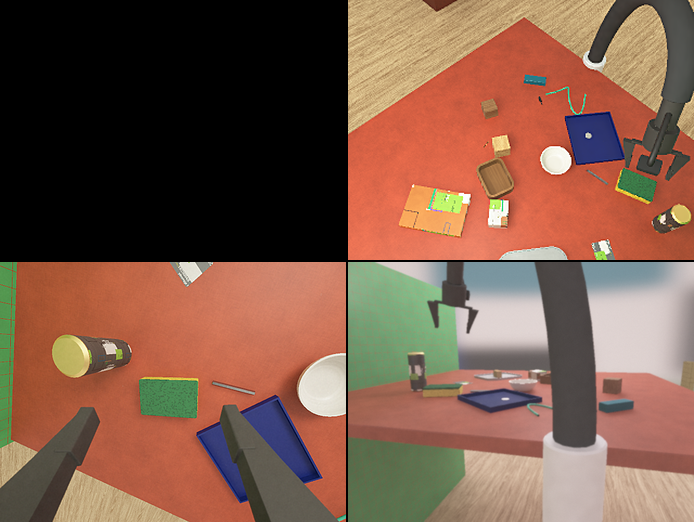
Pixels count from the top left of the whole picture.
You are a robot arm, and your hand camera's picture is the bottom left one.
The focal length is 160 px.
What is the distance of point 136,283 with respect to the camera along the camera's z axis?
11.39 inches

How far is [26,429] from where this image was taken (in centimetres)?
43.0

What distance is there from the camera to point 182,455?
14.43 inches

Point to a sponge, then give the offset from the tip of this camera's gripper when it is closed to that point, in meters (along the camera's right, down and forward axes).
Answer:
(169, 397), offset (0.003, -0.006, 0.184)

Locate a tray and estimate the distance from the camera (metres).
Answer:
[275, 435], 0.314 metres

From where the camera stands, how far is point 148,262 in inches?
10.90

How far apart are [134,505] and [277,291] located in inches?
72.15

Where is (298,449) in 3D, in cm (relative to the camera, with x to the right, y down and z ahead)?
(24.2, 11.1, 31.3)

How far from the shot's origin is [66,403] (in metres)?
0.385

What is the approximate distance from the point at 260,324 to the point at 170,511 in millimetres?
469

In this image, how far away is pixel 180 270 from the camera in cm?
27.1

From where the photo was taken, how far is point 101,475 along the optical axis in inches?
16.78

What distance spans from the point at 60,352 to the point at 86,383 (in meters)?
0.171

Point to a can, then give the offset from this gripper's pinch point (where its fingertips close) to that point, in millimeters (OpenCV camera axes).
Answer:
(89,354), offset (-93, -62, 82)

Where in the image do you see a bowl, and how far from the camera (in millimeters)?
[324, 386], 276 millimeters

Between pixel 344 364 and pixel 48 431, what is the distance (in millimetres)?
628

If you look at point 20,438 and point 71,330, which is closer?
point 71,330

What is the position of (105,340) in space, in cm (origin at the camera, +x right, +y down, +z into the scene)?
(-10.5, -8.0, 25.2)

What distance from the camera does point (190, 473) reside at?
0.375 m

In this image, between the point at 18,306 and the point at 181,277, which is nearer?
the point at 181,277

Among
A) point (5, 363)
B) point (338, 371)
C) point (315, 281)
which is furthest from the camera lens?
point (5, 363)
